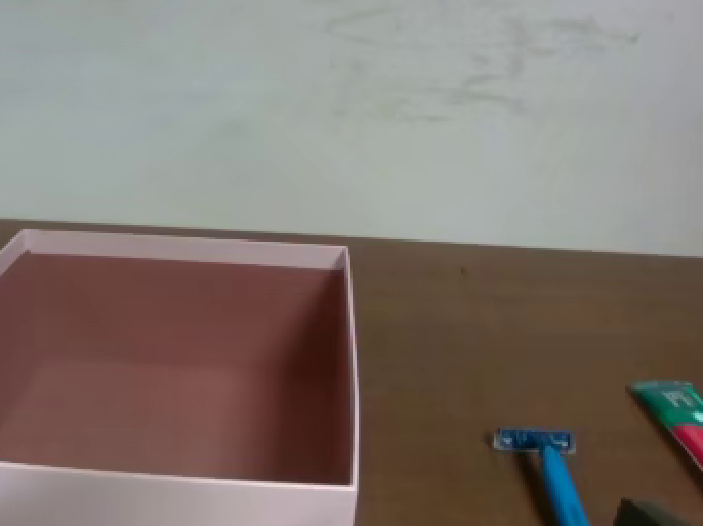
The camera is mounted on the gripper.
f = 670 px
Q: The spot at pixel x=443, y=508 is it farther from camera than the spot at pixel x=564, y=361? Answer yes or no.
A: no
Q: Need depth of the spot at pixel x=644, y=146 from the camera. In cm, please. Leave out the unit.
A: 61.1
Q: i need the depth for the spot at pixel x=101, y=240
In cm, please. Leave out the unit.
A: 37.4
Q: Not the pixel distance, the real one: how far is the spot at pixel x=564, y=361 from the spot at pixel x=515, y=238? In cm, please. Leave out the unit.
A: 19.5
Q: depth from camera for the spot at pixel x=101, y=410
In cm, please. Leave out the unit.
A: 37.2
Q: Camera distance of the spot at pixel x=404, y=469? In cm, please. Leave out the unit.
A: 35.6
